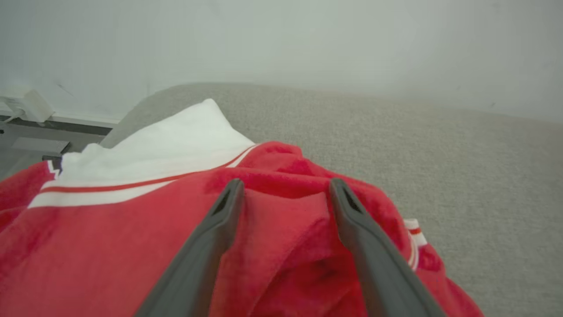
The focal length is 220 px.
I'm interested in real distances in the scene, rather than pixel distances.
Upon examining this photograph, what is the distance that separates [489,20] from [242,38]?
39.2 centimetres

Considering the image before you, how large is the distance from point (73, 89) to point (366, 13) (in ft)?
2.683

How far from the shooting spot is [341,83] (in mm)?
428

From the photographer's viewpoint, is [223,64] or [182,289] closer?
[182,289]

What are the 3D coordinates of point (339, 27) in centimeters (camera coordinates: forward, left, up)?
(35.2, -9.7, 20.5)

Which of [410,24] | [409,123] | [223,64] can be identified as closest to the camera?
[409,123]

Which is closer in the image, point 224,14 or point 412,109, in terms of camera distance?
point 412,109

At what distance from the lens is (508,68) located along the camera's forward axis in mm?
336

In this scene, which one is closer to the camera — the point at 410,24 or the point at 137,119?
the point at 137,119

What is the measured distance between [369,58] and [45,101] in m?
0.974

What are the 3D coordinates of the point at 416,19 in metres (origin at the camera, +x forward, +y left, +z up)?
(0.317, -0.206, 0.202)

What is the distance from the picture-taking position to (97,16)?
1.405ft

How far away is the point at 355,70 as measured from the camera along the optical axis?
401mm

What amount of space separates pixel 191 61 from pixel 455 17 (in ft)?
1.579

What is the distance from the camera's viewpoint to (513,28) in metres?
0.293

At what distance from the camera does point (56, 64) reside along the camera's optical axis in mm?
561

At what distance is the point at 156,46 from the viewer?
0.457m

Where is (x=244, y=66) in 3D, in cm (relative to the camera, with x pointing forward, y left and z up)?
(44.8, 7.4, 17.8)

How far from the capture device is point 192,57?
46.0cm

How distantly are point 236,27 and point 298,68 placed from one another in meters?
0.136

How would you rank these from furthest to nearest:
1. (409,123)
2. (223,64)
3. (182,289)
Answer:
(223,64) → (409,123) → (182,289)

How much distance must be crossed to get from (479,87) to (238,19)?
0.447 metres

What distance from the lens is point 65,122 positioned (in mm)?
657
